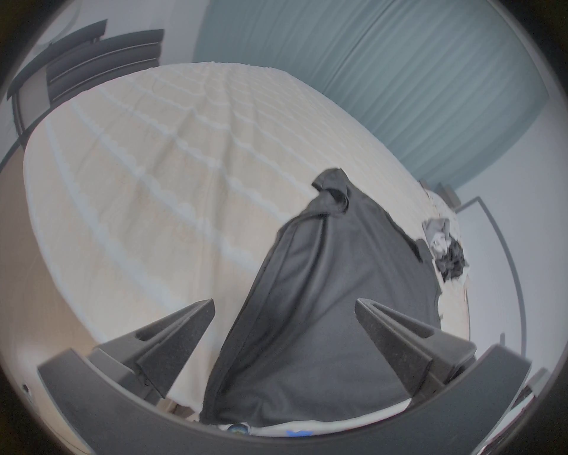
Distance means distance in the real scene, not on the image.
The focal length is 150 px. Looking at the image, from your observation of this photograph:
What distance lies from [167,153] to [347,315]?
31.2 centimetres

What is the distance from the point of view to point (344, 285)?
0.191 meters

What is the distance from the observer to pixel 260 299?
139 millimetres

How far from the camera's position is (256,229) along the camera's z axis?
175mm

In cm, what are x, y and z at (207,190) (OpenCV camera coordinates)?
(-8.8, -4.3, 16.7)

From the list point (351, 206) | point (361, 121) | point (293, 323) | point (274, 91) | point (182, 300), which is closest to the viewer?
point (182, 300)

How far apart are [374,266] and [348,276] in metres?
0.076

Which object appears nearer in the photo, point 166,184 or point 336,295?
point 166,184

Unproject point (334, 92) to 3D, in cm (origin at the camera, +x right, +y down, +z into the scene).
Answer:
(46.2, -120.9, 106.8)

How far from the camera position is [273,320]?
132mm

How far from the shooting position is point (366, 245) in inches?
9.79

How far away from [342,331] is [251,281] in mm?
126

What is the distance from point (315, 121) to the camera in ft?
1.457

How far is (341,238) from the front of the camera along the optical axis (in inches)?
8.88

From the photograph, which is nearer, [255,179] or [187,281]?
[187,281]

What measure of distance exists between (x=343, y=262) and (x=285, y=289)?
99 mm

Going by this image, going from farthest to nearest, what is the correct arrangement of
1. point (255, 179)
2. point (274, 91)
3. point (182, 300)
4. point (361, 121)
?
point (361, 121) > point (274, 91) > point (255, 179) > point (182, 300)

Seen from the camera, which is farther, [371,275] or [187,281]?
[371,275]

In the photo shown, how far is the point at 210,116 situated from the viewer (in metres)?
0.227

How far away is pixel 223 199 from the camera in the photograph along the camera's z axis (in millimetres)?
172

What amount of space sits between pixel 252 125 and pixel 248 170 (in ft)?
0.439

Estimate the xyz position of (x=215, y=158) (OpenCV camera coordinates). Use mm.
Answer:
(-94, -95, 192)

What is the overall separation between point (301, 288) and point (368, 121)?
1.620 m
